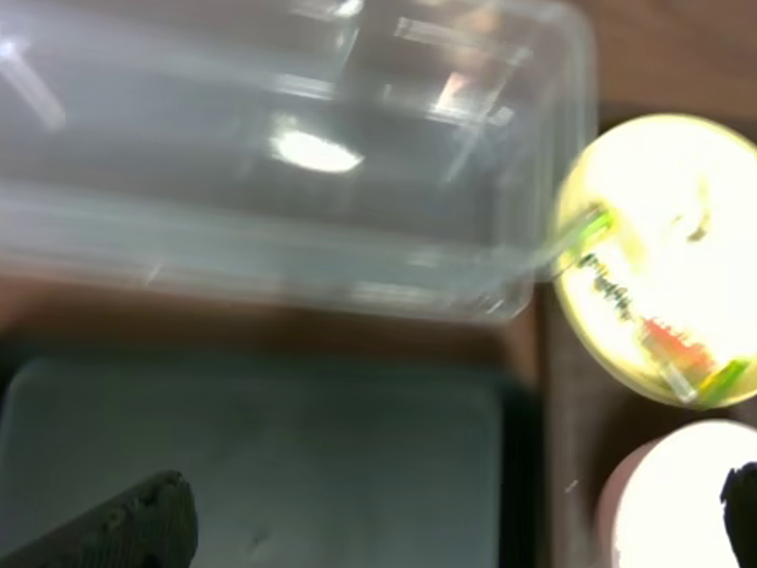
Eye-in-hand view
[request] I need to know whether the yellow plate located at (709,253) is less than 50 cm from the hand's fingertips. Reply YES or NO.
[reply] YES
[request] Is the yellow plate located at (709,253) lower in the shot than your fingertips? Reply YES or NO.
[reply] NO
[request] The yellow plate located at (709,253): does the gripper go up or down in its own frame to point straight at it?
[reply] down
